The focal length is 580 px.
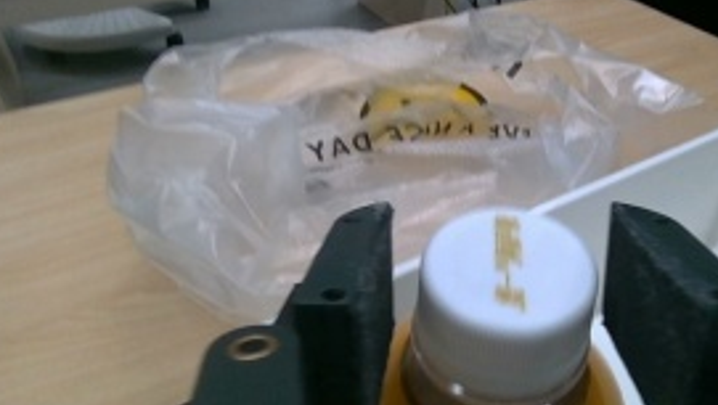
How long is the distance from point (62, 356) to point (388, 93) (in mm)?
230

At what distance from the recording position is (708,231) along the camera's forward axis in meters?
0.305

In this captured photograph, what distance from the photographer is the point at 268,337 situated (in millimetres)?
70

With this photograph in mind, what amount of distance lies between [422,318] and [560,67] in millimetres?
325

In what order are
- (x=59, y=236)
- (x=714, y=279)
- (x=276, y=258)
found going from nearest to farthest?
1. (x=714, y=279)
2. (x=276, y=258)
3. (x=59, y=236)

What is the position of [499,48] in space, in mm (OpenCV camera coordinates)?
(92, -101, 370)

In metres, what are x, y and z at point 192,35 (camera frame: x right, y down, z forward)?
(-0.537, -0.548, 1.997)

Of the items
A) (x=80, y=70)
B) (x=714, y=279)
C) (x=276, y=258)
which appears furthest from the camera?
(x=80, y=70)

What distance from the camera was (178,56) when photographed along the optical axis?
333 millimetres

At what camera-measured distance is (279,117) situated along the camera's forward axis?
12.90 inches

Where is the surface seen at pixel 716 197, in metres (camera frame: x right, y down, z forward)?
(0.197, -0.003, 0.293)

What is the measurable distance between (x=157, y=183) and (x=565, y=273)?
0.712 ft

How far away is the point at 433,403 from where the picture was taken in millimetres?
82

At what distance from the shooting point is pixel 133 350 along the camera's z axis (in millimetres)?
292

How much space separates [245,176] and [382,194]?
7.8 centimetres

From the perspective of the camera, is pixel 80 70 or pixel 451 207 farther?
pixel 80 70

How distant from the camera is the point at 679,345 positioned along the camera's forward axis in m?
0.071

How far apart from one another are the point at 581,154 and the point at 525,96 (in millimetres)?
74

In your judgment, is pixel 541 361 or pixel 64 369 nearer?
pixel 541 361

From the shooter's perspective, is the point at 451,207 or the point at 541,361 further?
the point at 451,207

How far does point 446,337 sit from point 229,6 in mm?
2292

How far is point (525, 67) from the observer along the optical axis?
0.373m

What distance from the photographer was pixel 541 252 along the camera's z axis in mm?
80
